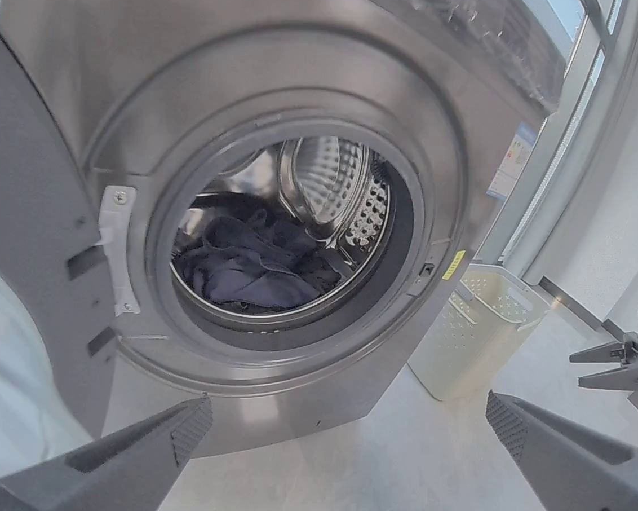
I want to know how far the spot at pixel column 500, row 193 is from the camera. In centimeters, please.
37.6 centimeters
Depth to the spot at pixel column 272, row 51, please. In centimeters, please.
18.6 centimeters
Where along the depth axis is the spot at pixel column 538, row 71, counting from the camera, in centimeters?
26.0 centimeters
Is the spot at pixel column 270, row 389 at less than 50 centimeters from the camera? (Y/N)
Y
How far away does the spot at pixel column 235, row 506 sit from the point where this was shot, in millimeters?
430 millimeters
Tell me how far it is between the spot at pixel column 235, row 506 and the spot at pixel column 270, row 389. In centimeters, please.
26.9 centimeters
